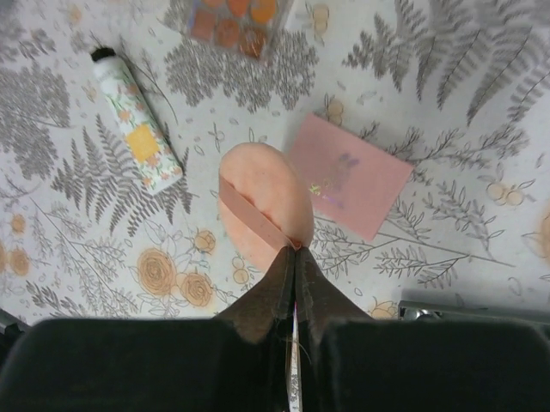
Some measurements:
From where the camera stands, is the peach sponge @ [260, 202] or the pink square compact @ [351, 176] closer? The peach sponge.
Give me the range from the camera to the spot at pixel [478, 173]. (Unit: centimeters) 20.1 centimetres.
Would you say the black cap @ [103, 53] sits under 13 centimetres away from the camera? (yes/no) No.
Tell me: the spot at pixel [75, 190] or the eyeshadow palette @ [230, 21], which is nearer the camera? The eyeshadow palette @ [230, 21].
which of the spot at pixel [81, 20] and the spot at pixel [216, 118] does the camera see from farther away The spot at pixel [81, 20].
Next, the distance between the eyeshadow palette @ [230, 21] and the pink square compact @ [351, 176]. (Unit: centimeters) 13.3 centimetres.
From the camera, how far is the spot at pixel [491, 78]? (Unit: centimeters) 19.4 centimetres.
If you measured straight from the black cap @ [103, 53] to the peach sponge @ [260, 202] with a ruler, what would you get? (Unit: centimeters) 21.6 centimetres.
